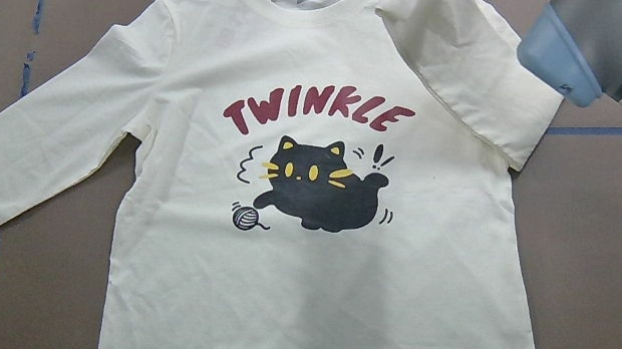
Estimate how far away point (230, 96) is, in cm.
91.0
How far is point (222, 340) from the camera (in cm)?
80.0
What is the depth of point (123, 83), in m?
0.909
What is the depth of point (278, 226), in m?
0.848
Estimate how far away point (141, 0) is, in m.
0.969
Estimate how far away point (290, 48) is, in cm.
93.1
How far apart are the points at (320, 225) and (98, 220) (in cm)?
27.0
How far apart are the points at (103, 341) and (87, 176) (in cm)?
20.9
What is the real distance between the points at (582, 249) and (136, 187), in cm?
54.5
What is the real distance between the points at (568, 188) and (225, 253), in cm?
43.0
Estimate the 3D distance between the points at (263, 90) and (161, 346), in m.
0.348
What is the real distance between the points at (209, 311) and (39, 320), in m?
0.194
